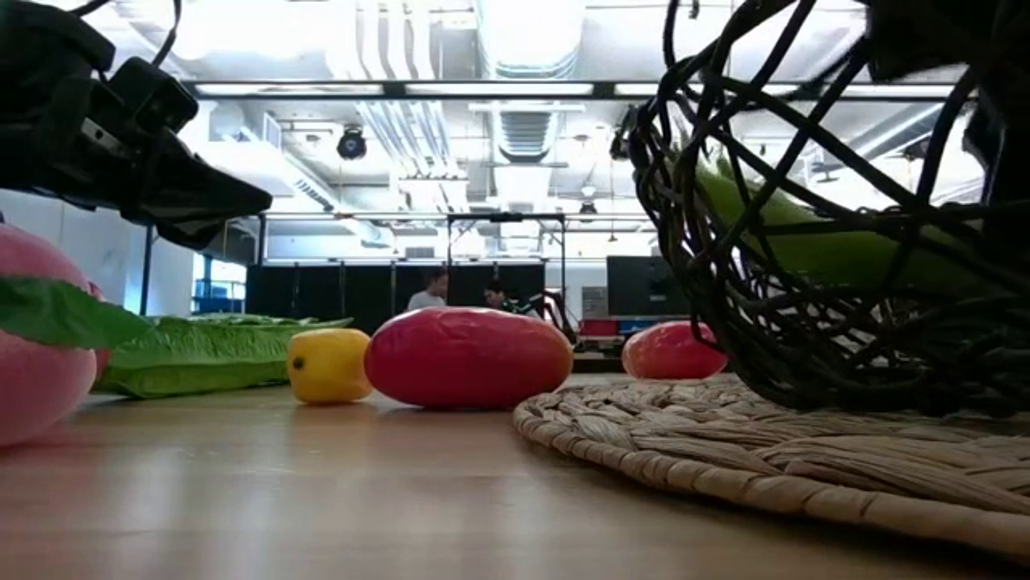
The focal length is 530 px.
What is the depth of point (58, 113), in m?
0.300
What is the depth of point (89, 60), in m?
0.398
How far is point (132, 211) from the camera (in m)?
0.393
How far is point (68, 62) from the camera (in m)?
0.385
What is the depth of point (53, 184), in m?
0.367
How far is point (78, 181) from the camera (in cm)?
31.3
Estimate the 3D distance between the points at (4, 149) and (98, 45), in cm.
10.6
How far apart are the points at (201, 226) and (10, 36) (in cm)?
17.7
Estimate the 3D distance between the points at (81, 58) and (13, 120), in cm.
6.5
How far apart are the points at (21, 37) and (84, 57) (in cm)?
3.5
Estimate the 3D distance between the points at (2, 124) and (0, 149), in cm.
1.8
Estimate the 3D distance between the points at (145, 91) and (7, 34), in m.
0.099
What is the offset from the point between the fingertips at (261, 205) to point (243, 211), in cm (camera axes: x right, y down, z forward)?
-1.0, 0.6, -0.6
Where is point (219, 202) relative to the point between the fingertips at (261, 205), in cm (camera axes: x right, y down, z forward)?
-2.4, 0.0, -1.3
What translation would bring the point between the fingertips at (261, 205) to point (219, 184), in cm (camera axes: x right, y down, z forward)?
-2.5, -1.3, -1.2
